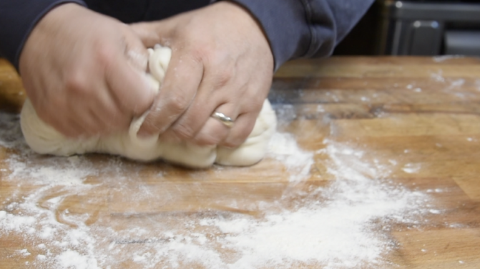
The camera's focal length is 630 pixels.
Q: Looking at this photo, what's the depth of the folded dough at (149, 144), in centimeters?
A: 61 cm
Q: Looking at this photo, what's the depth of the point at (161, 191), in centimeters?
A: 61 cm
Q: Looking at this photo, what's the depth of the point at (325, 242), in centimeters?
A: 55 cm
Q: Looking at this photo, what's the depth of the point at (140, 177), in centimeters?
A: 63 cm
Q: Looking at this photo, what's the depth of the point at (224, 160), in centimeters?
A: 65 cm
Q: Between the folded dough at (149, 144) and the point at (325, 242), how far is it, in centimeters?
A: 19 cm
